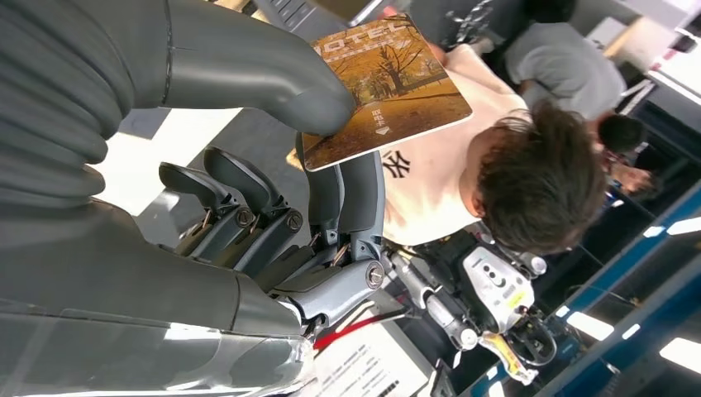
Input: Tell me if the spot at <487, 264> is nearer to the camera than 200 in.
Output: yes
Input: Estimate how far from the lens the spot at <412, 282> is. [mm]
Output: 1884 mm
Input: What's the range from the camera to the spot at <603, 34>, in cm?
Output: 231.4 cm
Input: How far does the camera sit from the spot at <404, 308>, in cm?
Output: 347.2 cm
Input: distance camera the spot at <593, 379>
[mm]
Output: 3534 mm
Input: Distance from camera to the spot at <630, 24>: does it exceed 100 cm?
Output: yes
